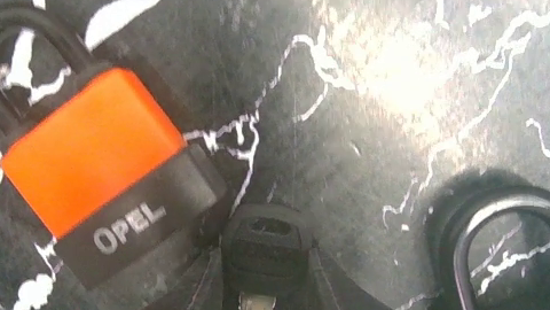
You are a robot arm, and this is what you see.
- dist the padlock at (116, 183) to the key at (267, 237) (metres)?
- ~0.046 m
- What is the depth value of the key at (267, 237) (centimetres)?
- Approximately 14.5 cm.
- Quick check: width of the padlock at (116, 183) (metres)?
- My estimate is 0.042 m.
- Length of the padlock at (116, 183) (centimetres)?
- I'd say 7.2 cm.
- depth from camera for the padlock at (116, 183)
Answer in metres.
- 0.123 m, roughly.
